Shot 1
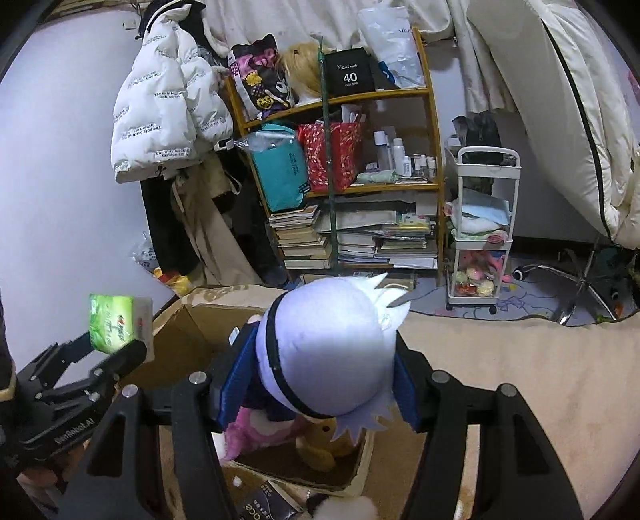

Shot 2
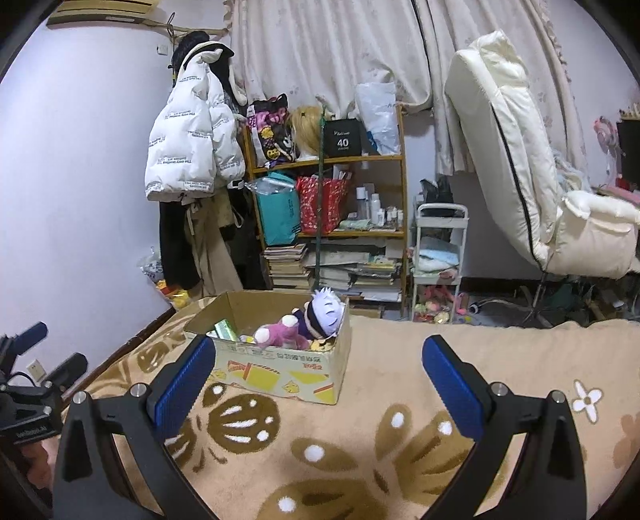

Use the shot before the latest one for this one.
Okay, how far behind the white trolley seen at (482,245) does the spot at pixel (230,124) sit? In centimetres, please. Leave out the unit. 12.0
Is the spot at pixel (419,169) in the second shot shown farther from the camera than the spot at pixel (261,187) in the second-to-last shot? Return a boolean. True
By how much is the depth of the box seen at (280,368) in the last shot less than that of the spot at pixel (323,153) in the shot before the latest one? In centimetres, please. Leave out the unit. 45.9
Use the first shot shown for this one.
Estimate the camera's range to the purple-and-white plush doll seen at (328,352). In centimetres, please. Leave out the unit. 9.1
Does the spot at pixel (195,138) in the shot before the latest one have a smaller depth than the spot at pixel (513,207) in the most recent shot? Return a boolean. False
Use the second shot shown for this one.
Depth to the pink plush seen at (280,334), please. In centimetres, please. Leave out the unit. 31.2
